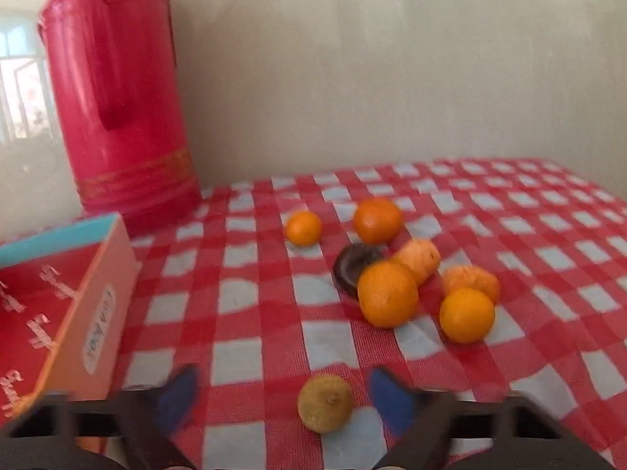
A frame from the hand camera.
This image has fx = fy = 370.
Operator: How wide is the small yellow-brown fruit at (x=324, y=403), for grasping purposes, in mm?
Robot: 26 mm
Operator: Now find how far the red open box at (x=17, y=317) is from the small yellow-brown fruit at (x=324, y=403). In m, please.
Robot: 0.285 m
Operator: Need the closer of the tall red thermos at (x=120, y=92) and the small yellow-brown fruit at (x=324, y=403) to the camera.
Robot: the small yellow-brown fruit
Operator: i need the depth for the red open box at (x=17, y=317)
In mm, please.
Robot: 266 mm
